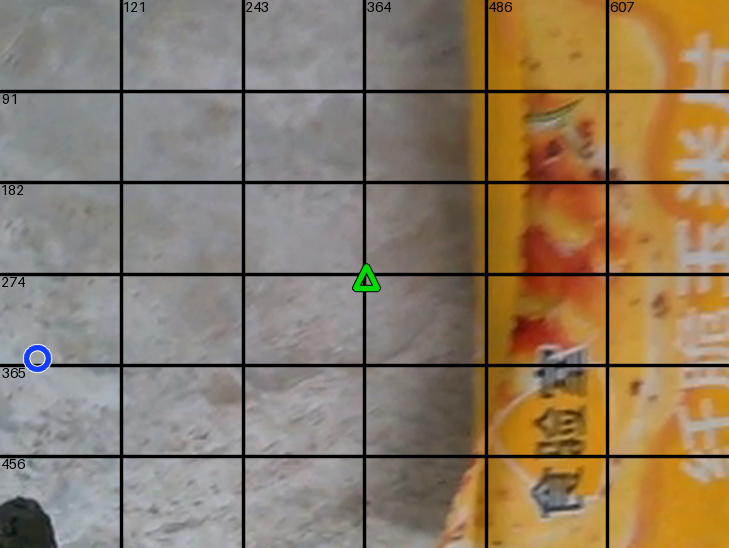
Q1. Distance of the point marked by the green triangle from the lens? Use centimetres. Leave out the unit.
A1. 17.7

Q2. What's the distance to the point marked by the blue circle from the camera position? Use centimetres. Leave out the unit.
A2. 16.0

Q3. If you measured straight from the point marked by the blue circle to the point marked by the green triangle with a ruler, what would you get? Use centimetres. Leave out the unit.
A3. 6.1

